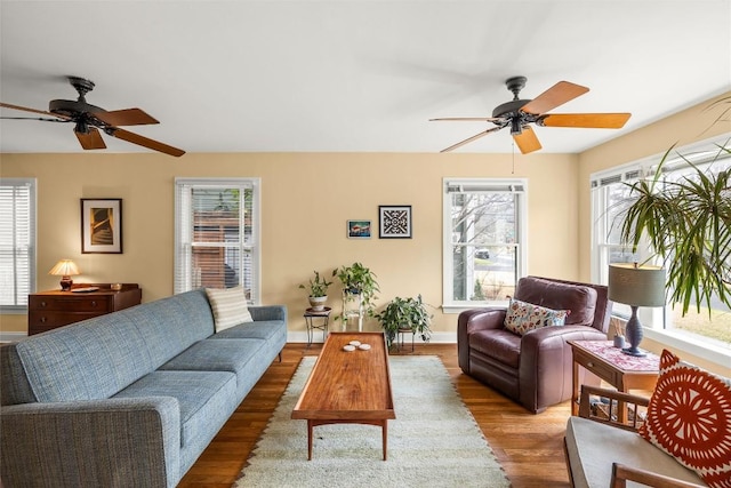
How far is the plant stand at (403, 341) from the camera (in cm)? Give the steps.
Edge pixels: (408, 328), (408, 352)
Actual span ≈ 31.0 cm
Apparent span = 352 − 328 = 24 px
Focal length ≈ 310 px
Distance = focal length × actual span / apparent span = 310 × 31.0 / 24 = 400.4 cm
